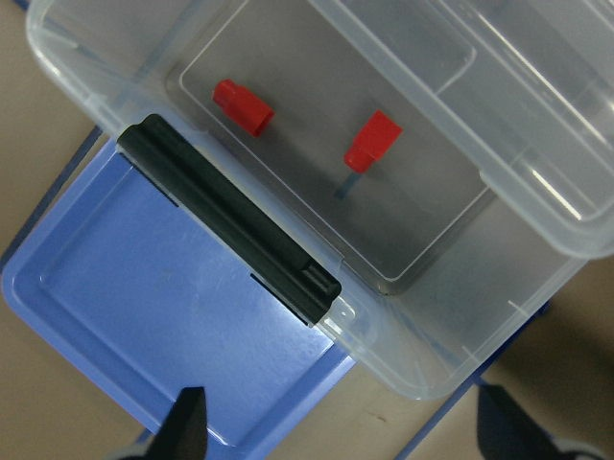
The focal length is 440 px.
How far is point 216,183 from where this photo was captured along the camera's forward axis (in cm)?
29.5

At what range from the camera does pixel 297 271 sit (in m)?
0.296

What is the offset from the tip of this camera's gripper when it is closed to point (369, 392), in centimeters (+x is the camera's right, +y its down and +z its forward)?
(5.2, 11.8, 31.9)

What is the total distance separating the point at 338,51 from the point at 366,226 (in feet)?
0.583

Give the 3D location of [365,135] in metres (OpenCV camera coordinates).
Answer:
(0.050, -0.088, 0.414)

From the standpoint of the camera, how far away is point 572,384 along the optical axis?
0.470 m

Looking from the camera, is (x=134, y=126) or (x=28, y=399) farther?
(x=28, y=399)

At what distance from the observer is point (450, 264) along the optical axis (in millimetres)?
442

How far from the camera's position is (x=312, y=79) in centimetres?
44.3

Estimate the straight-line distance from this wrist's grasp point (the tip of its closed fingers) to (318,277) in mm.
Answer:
141

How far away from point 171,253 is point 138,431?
20.7 centimetres

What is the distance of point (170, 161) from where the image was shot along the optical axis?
0.289 m

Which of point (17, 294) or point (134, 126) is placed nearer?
point (134, 126)

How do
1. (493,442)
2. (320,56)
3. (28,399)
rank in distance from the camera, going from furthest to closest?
1. (28,399)
2. (320,56)
3. (493,442)

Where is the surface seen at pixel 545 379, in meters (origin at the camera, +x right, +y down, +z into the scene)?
(0.249, 0.159, 0.471)

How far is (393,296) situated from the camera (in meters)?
0.466

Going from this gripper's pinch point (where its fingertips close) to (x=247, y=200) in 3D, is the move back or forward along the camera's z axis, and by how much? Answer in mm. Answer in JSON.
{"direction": "forward", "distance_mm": 137}

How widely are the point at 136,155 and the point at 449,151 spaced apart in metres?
0.301

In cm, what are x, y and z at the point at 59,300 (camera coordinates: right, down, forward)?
(-27.1, 7.7, 47.7)

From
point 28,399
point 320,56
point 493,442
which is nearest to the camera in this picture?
point 493,442

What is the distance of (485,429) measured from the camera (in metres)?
0.139

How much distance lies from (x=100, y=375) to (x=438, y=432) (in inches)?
14.37

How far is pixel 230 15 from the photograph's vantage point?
43.8cm

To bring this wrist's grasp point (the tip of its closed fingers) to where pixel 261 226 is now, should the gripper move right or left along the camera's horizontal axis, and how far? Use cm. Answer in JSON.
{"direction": "left", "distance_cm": 4.5}

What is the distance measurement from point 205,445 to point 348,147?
1.147ft

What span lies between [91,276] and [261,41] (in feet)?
0.993
